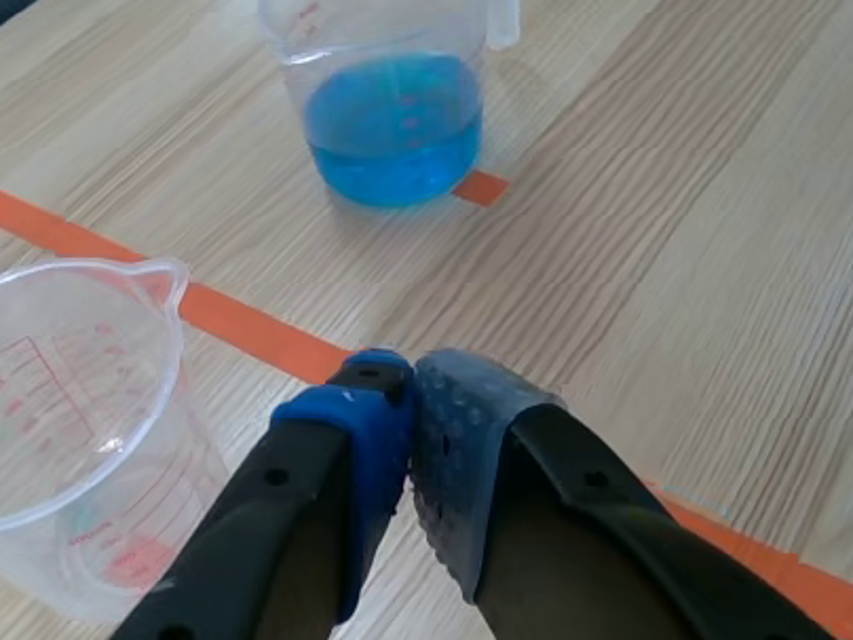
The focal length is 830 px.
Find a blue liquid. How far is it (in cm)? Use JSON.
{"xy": [393, 121], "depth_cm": 32.6}
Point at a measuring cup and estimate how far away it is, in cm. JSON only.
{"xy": [32, 431], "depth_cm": 28.1}
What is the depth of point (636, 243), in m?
0.332
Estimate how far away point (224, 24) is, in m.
0.511
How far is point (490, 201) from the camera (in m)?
0.363
